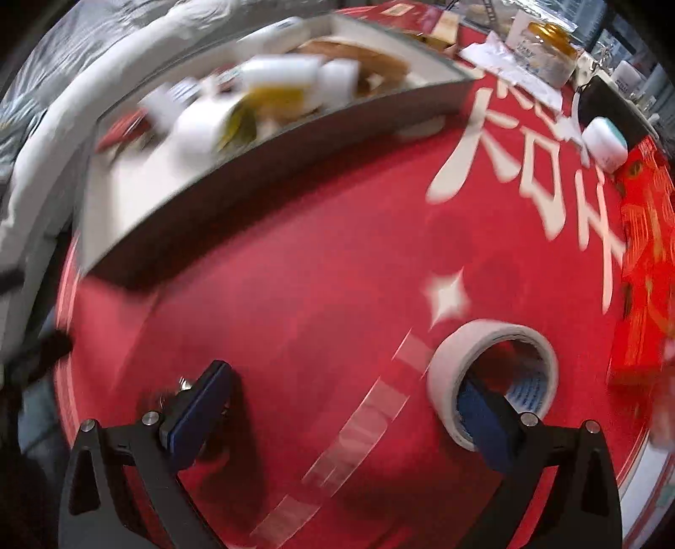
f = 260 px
Question: How far off is pixel (397, 444) from whoever took this picture (mm)?
Answer: Somewhere near 104 millimetres.

Question: pixel (439, 486) further from lens than pixel (427, 104)
Write 1 for yes and 0 for no.
Answer: 0

Question: Quick one: depth of pixel (231, 224) (mm)?
Answer: Roughly 131 millimetres.

Question: how about pixel (426, 443), is it farther than 140 millimetres from the camera
Write 1 for yes and 0 for no.
Answer: 0

Question: how far away is pixel (412, 281) from the camera in this shot
Answer in mm.
Answer: That's 125 millimetres.

Question: From pixel (397, 444), how far is pixel (231, 224) (mm)?
Answer: It comes to 141 millimetres.

Question: Give the depth of pixel (233, 170) relative to the camera. Answer in mm.
Answer: It's 112 millimetres away.

